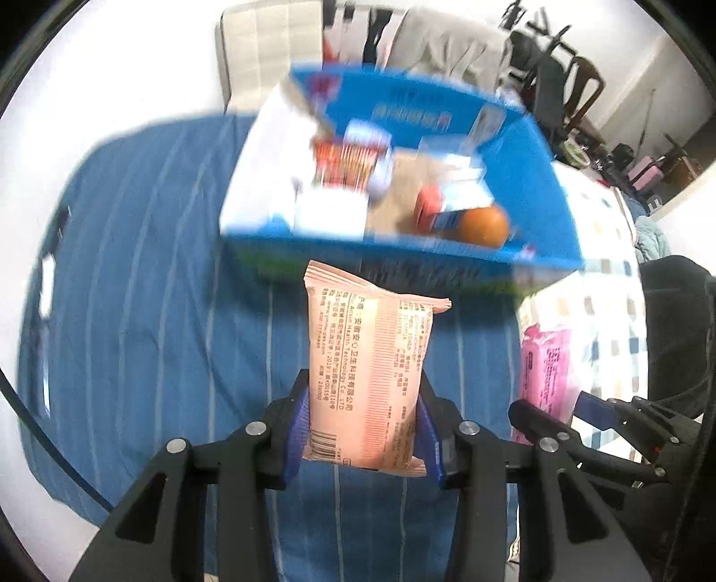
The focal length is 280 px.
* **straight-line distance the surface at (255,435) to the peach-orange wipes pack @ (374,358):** 2.0 inches.
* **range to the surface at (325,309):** 4.1 inches.
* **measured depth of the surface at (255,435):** 2.7 inches.
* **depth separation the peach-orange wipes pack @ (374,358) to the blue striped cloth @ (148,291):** 4.7 inches.
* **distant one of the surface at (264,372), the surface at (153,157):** The surface at (153,157).
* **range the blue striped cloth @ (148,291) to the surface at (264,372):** 5.9 inches.
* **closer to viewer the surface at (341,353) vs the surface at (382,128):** The surface at (341,353).
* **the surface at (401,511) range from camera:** 7.4 inches.
